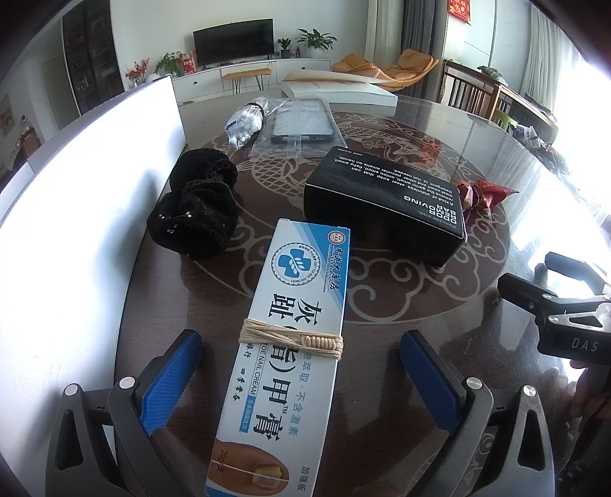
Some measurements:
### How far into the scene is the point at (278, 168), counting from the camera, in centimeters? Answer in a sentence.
Looking through the camera, the point at (278, 168) is about 21.1 cm away.

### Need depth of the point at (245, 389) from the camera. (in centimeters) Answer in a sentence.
The point at (245, 389) sits 8.0 cm from the camera.

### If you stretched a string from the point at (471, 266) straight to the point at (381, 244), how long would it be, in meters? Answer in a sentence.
As the crow flies, the point at (471, 266) to the point at (381, 244) is 0.076 m.

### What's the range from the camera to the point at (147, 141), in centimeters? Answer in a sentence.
In this image, the depth of the point at (147, 141) is roughly 16.2 cm.

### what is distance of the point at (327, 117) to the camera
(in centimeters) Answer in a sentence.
Relative to the camera, the point at (327, 117) sits at a depth of 26.1 cm.

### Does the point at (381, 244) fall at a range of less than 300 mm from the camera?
yes

